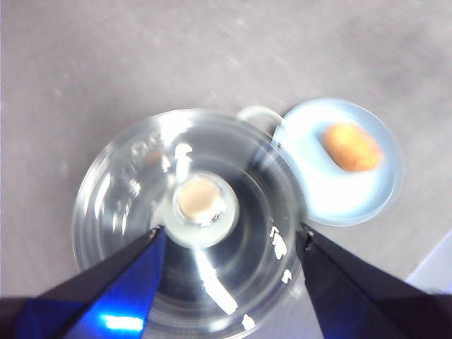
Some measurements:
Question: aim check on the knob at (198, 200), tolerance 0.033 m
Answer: Nope

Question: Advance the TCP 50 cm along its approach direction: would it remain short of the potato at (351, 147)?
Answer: Nope

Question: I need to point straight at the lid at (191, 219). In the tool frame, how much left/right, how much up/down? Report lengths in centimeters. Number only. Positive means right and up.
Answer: -3.5, -6.7

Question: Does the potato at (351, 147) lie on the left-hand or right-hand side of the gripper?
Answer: right

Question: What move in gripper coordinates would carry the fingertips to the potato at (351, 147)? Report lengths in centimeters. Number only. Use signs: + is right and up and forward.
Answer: 17.5, -6.1, 33.6

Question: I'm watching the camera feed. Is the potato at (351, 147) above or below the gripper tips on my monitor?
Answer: Above

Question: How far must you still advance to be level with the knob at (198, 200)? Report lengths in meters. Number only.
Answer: 0.139

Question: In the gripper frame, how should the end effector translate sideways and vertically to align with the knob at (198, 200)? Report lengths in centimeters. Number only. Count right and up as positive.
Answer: -2.9, -5.2

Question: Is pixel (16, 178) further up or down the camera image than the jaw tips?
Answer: Up

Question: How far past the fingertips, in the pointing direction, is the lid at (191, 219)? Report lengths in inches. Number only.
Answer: 5.2

